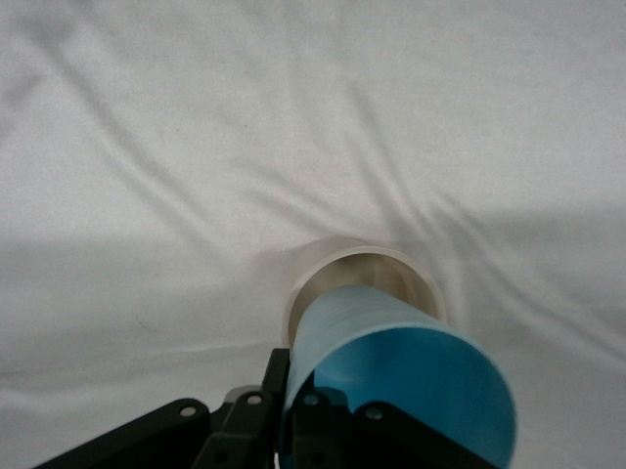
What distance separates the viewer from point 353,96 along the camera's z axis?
281 mm

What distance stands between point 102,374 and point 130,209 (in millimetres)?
124

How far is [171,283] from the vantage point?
0.28m

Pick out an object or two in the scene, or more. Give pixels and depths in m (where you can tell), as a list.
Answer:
- white mug (367,278)
- blue cup (396,375): 0.201 m
- cloth (197,147): 0.270 m

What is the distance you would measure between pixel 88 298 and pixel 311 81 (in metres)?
0.23

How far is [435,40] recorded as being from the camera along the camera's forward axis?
285 millimetres

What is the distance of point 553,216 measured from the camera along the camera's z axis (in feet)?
1.03

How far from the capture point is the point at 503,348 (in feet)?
1.05

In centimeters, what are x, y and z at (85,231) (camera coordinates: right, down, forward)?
(-16.3, -0.5, 26.6)

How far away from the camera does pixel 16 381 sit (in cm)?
26.9

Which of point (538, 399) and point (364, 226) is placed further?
point (538, 399)

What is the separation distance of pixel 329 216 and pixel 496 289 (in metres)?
0.15

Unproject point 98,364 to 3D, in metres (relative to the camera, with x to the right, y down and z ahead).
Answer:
(-0.160, 0.093, 0.276)

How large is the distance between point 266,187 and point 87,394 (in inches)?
7.95

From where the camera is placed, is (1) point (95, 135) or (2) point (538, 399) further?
(2) point (538, 399)

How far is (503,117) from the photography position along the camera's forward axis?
299 millimetres

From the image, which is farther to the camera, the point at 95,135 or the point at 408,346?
the point at 95,135

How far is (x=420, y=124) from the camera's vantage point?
29.0 centimetres
